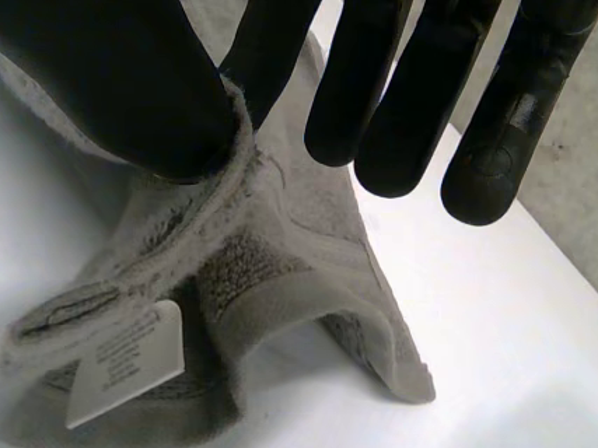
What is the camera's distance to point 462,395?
0.32 m

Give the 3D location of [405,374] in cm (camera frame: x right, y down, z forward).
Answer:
(5.4, 7.7, 28.2)

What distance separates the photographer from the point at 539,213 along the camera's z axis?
0.66 metres

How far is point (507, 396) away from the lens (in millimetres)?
354

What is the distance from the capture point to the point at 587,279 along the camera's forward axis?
25.05 inches

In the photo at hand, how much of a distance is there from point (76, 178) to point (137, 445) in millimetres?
119

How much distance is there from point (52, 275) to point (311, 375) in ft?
0.40

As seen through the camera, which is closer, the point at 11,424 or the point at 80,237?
the point at 11,424

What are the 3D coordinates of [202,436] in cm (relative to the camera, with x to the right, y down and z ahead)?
(-3.5, 7.7, 20.4)

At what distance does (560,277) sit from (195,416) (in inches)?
19.16

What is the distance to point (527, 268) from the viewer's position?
532 millimetres

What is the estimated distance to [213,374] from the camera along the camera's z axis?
0.22 m

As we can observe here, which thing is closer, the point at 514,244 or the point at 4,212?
the point at 4,212

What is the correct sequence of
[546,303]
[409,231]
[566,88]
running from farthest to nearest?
1. [566,88]
2. [546,303]
3. [409,231]

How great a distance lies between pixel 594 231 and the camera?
624 mm

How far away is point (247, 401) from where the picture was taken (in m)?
0.23
